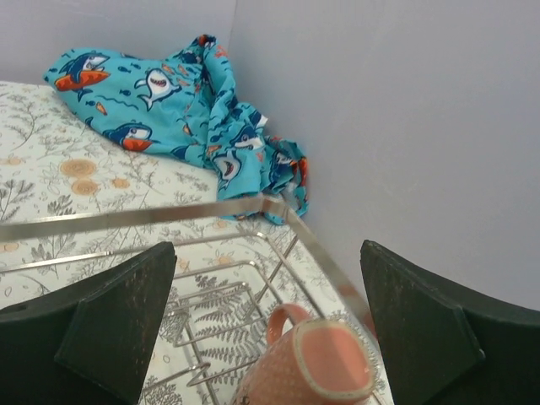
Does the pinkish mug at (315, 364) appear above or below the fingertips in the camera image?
Below
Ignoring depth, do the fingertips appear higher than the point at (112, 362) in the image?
Yes
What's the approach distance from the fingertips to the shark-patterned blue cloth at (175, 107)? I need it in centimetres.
Approximately 35.3 centimetres
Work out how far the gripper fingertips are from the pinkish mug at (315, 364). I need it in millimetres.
Approximately 63 millimetres
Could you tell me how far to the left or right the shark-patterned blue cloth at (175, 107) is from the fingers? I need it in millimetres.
Left: 144 millimetres
